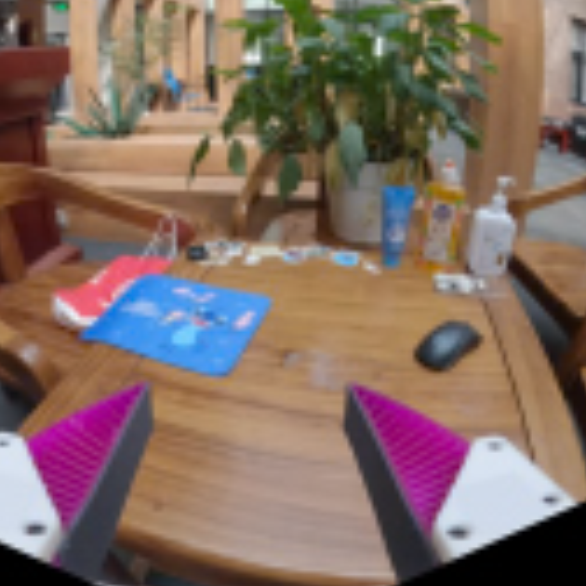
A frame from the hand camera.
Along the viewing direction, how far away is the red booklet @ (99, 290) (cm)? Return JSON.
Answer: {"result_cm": 93.1}
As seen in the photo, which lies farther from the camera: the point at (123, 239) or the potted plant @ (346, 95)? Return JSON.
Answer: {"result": "point at (123, 239)"}
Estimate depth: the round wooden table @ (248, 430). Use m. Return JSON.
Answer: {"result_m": 0.446}
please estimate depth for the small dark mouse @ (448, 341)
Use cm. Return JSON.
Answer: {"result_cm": 54.9}
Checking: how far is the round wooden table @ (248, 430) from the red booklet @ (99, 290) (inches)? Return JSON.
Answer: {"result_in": 26.2}
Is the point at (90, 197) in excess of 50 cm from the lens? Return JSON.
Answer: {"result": true}
